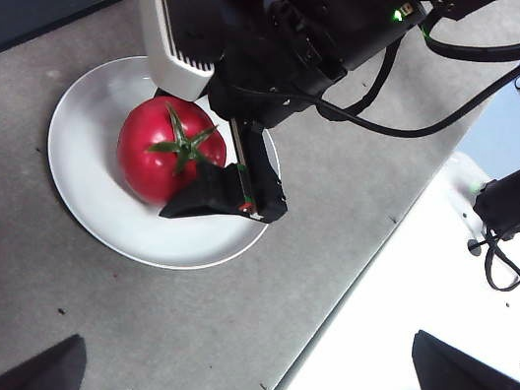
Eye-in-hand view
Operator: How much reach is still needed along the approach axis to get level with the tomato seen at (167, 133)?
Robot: 214 mm.
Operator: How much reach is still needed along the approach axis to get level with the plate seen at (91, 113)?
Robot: 263 mm.
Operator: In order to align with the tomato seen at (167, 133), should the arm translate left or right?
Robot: Confirmed: left.
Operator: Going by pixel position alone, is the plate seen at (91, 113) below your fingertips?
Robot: No.
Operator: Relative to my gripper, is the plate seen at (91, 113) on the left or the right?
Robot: For the plate seen at (91, 113), it's left.
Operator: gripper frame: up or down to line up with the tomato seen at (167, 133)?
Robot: Move the gripper up.
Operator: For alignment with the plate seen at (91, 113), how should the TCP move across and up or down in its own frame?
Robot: Move the gripper 128 mm left and 38 mm up.
